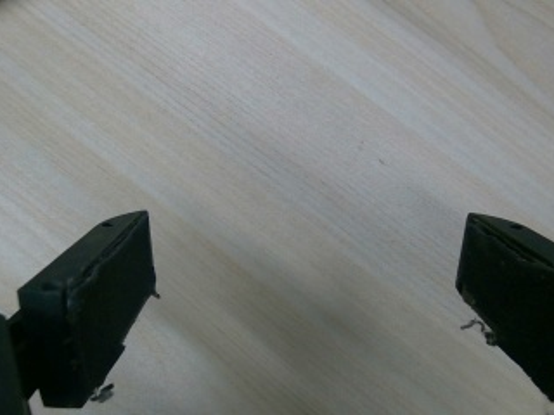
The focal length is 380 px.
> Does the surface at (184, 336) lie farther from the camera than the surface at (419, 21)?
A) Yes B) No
B)
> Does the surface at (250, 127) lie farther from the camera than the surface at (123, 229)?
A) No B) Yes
B)
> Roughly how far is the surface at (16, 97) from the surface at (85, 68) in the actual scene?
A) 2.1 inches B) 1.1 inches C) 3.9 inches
B)
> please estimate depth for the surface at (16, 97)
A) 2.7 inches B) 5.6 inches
B)
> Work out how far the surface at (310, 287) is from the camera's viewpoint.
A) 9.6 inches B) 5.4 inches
B)
